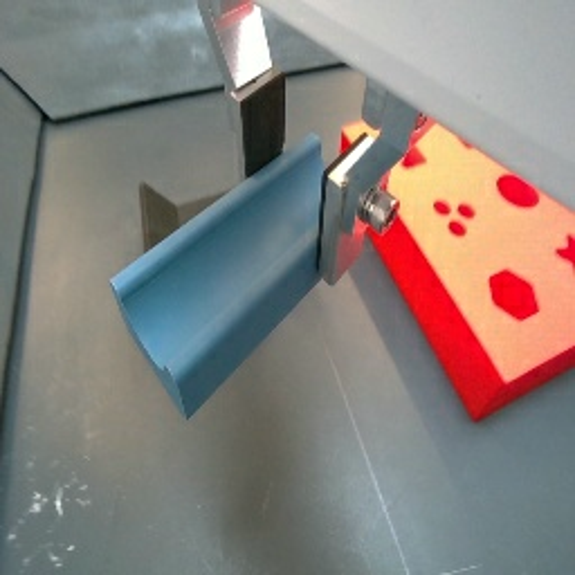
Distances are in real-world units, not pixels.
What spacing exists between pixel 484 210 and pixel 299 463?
0.220m

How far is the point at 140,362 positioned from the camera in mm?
284

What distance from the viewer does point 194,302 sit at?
0.127m

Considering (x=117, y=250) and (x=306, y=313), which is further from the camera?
(x=117, y=250)

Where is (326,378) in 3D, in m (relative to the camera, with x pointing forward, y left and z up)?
(0.278, -0.036, -0.054)

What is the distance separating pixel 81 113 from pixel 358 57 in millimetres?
479

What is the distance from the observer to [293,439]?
0.835 ft

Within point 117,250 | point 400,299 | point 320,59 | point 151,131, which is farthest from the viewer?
point 320,59

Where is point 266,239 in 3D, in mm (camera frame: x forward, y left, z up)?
(147, 6, 15)

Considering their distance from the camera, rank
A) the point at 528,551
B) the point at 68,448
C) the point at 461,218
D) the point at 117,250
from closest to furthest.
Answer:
the point at 528,551
the point at 68,448
the point at 461,218
the point at 117,250

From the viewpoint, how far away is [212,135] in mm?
431

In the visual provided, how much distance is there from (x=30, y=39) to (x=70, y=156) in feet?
0.421

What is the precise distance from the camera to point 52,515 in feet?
0.755

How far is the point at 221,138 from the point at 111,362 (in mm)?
244

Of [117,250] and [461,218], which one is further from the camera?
[117,250]

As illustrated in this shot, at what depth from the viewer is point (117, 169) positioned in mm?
402

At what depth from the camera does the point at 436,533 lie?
0.739 ft

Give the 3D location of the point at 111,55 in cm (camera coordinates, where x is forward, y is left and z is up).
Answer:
(44.7, 21.9, 22.5)

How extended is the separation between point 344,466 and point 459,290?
12.6cm

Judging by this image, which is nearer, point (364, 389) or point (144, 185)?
point (364, 389)

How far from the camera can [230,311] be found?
127 mm

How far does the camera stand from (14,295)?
12.12 inches
